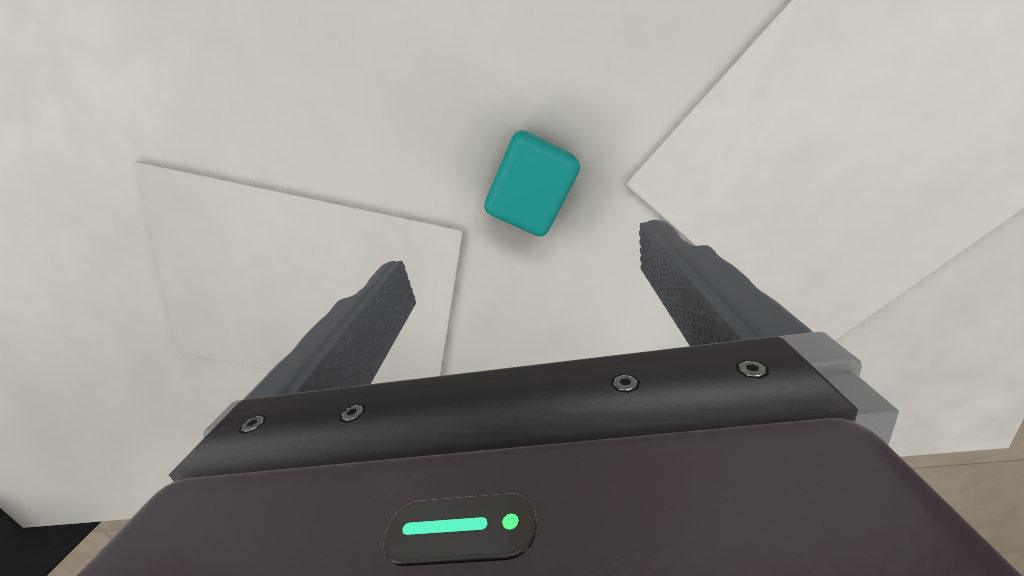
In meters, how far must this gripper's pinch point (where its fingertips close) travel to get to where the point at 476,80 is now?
0.18

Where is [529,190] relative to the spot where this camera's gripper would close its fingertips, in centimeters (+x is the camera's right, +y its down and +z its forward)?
(0.9, -6.1, 9.9)

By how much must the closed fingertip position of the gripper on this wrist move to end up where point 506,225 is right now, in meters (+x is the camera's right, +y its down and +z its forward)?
(-0.009, -0.044, 0.153)

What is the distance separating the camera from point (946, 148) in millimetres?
292

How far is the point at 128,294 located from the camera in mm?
388

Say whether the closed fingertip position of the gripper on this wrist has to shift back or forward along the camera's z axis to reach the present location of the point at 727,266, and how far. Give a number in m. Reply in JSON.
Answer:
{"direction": "back", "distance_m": 0.065}

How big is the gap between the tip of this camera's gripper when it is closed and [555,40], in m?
0.19

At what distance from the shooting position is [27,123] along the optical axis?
1.047ft

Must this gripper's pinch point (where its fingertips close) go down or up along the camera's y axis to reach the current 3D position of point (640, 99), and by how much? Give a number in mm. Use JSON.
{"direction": "up", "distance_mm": 130}

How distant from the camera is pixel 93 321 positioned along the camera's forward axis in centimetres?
40.4

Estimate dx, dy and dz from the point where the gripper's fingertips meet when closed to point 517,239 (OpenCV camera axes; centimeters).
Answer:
(0.1, -3.2, 15.8)

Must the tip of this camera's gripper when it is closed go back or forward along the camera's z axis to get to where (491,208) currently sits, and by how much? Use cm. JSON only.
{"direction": "forward", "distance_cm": 10.7}

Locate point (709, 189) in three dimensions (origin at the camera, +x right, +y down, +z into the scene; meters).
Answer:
(0.159, -0.079, 0.313)

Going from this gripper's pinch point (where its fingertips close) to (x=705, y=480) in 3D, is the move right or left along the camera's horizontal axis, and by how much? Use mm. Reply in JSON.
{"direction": "right", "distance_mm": 20}

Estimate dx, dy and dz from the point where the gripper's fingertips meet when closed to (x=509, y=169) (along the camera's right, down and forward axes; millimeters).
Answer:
(-6, -74, 94)

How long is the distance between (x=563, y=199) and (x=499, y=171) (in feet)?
0.17

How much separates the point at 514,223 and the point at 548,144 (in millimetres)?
62

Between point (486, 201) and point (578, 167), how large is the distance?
7.2 centimetres

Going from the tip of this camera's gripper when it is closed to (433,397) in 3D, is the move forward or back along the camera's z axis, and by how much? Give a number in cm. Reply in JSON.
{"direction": "back", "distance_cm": 11.2}

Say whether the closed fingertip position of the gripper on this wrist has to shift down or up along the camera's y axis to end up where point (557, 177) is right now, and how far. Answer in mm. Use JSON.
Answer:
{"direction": "up", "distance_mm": 69}
